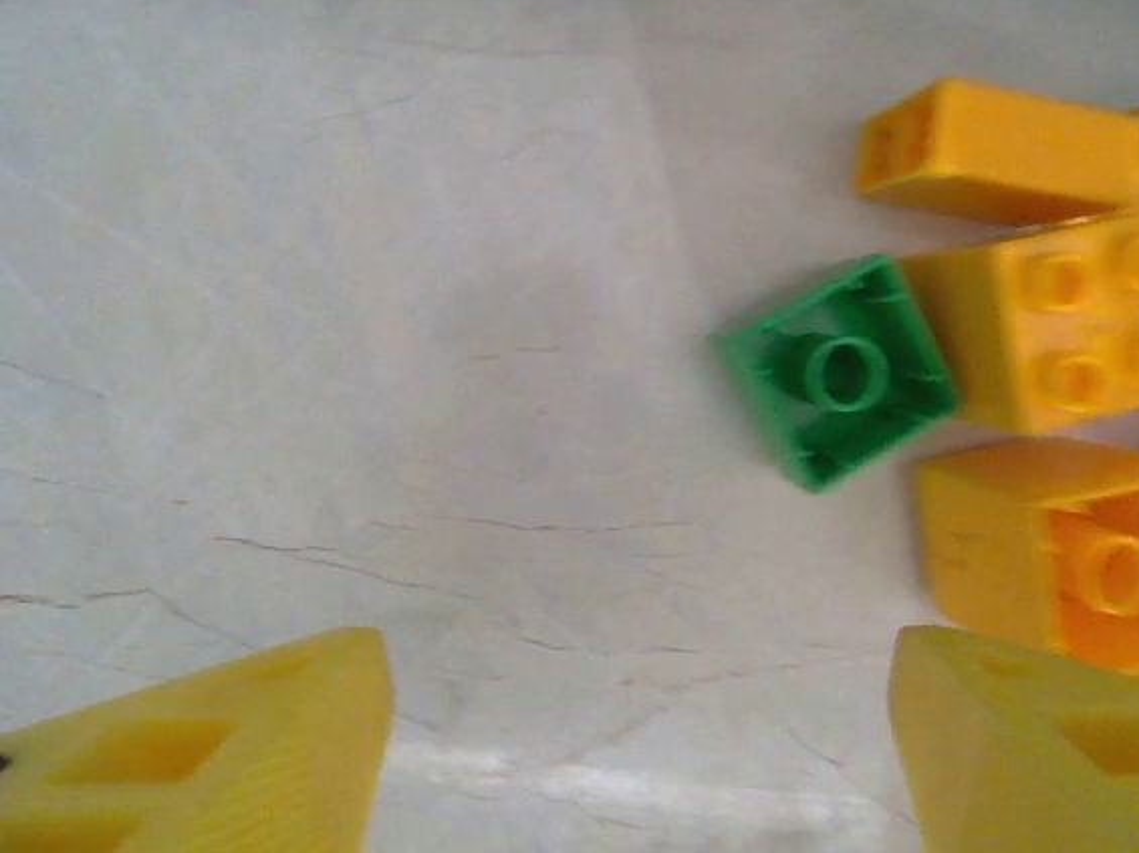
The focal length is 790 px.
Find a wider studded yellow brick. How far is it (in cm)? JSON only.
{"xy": [1059, 323], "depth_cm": 12.6}
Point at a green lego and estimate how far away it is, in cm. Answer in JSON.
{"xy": [839, 370], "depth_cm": 14.6}
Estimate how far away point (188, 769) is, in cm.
7.2
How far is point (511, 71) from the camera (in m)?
0.148
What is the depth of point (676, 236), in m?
0.155
